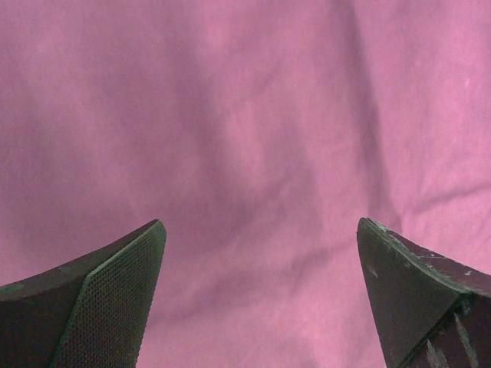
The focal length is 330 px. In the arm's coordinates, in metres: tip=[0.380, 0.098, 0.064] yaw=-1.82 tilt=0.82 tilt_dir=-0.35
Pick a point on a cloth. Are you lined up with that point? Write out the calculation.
Cloth: pixel (254, 120)
Spot straight below the gripper: (249, 211)
Offset right in the image ≈ 0.002 m
Offset up in the image ≈ 0.052 m
Image right, in the arm's axes = (cos(yaw), sin(yaw)) = (cos(-1.82), sin(-1.82)) = (-0.247, -0.969)
Image up, in the arm's axes = (-sin(yaw), cos(yaw)) = (0.969, -0.247)
Move = offset right × image right + offset up × image up = 0.002 × (-0.247, -0.969) + 0.052 × (0.969, -0.247) = (0.050, -0.015) m
Goal = tip + move = (0.380, 0.098) + (0.050, -0.015) = (0.430, 0.083) m
Distance to move = √(0.050² + (-0.015)²) = 0.052 m
Lined up (within 0.02 m)? 0.052 ≥ 0.02, so no
